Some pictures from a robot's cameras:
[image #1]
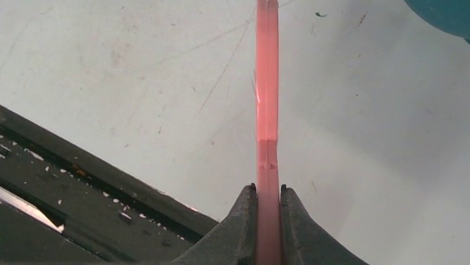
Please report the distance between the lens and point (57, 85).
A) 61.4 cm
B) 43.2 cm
B)
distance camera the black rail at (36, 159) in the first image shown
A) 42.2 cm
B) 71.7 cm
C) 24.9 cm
A)
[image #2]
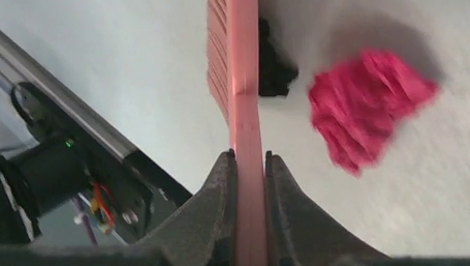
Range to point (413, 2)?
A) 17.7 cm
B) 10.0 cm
A)
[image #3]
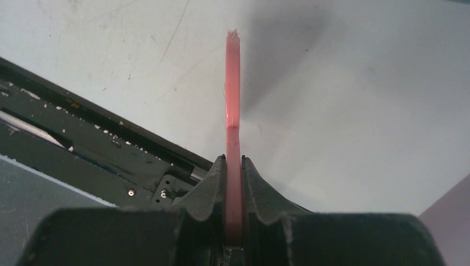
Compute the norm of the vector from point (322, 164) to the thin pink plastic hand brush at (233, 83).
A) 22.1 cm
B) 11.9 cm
A)
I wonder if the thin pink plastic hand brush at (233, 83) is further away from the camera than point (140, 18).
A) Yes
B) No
B)
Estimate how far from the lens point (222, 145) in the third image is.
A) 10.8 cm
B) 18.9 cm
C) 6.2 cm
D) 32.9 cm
D)
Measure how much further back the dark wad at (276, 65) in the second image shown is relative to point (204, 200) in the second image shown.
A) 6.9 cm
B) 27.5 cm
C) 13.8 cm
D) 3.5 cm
C)
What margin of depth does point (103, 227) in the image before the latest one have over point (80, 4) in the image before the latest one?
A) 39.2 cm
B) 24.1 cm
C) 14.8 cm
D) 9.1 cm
C)
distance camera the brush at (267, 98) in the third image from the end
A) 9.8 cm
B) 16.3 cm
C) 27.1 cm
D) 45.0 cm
B)
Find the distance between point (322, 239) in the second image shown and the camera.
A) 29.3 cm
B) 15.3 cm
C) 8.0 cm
C)
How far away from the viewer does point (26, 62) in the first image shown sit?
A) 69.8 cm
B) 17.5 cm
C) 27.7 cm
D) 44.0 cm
D)
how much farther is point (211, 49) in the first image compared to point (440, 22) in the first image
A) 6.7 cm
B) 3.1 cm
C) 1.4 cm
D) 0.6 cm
A)
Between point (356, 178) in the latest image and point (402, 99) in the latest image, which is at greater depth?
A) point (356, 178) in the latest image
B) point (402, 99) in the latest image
A)
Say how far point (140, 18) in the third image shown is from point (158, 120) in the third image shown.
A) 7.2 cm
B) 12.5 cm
B)
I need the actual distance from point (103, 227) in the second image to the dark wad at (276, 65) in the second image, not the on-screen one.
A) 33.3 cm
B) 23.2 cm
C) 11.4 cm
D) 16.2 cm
A)
